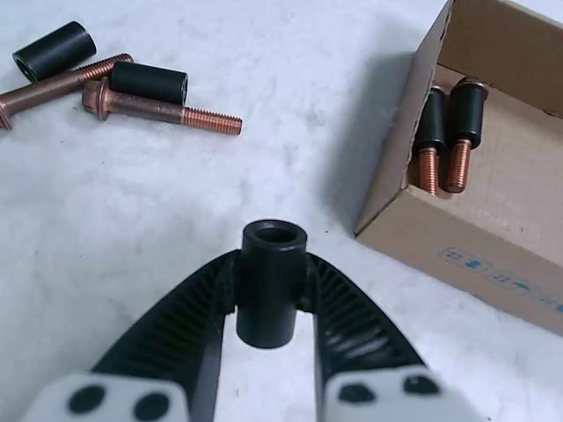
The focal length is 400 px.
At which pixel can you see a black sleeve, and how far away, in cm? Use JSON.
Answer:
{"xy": [271, 281], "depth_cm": 11.8}

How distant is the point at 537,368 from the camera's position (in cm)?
17.6

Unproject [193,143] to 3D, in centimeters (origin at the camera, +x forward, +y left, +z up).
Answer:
(20.0, 5.0, 3.4)

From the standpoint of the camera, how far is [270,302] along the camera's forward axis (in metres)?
0.12

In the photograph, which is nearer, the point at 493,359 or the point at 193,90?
the point at 493,359

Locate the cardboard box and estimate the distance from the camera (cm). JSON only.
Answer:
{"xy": [466, 238], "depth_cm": 15.0}

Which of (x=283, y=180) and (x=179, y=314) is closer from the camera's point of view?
(x=179, y=314)

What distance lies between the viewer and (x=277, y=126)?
0.707 ft

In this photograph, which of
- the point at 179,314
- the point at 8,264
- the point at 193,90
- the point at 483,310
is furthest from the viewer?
the point at 193,90

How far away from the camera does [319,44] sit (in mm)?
253

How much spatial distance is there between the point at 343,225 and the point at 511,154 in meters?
0.12

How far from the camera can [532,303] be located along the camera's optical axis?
0.17 m

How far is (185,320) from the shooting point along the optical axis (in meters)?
0.10

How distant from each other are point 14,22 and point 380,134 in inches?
8.32

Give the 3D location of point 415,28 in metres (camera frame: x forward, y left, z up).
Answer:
(0.279, -0.086, 0.128)

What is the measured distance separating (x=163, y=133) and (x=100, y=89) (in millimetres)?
33

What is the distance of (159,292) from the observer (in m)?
0.16

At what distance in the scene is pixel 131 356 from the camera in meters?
0.09

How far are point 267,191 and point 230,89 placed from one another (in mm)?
68
